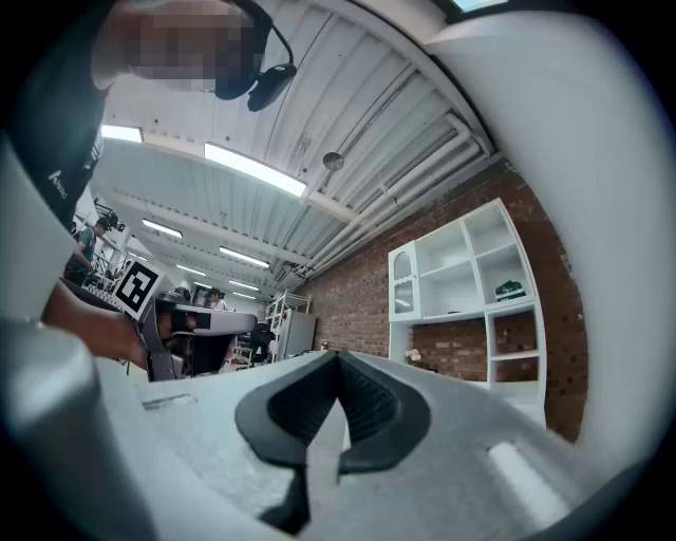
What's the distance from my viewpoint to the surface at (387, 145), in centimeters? Estimated at 150 centimeters.
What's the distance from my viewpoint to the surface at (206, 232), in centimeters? Estimated at 311 centimeters.
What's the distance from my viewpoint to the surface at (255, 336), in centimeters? Estimated at 312 centimeters.
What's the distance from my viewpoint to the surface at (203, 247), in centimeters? Estimated at 420 centimeters.
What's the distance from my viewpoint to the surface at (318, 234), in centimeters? Estimated at 320 centimeters.
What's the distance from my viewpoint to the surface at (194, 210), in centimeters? Estimated at 275 centimeters.
